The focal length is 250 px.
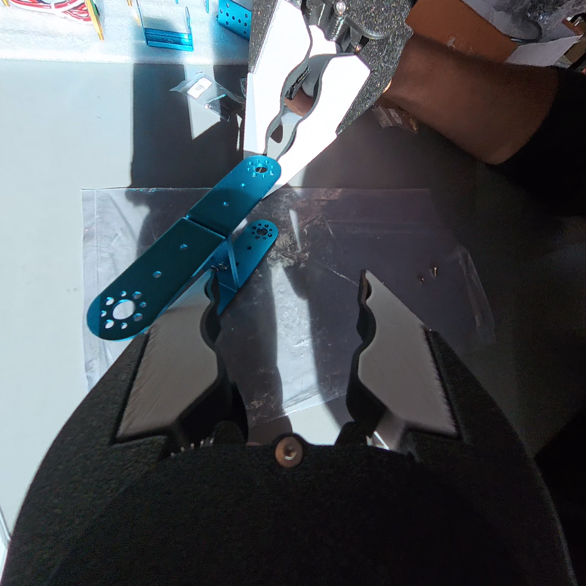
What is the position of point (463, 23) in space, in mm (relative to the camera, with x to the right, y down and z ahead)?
(199, -313, 286)

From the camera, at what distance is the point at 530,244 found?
11.34 inches

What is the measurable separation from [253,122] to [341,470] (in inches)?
7.05

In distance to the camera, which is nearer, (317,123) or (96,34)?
(317,123)

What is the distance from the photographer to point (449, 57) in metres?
0.245

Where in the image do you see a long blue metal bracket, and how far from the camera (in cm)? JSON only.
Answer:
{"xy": [177, 263], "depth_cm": 10.8}

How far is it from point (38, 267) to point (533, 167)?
478 mm

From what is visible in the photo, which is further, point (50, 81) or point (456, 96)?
point (456, 96)

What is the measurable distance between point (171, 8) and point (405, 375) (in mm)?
420

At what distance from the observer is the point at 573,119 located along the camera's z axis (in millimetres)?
252

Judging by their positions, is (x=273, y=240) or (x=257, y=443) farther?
(x=273, y=240)

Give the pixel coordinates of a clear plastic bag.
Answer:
(317,333)

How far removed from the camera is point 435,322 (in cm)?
20.9

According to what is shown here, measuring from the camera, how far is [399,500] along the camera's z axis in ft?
0.147

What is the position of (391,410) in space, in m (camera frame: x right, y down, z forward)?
(0.026, 0.030, 0.064)

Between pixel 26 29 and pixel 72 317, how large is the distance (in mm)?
259

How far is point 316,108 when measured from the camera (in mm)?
154

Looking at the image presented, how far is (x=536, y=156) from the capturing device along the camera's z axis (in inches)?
11.09

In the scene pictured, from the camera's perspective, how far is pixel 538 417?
200 mm
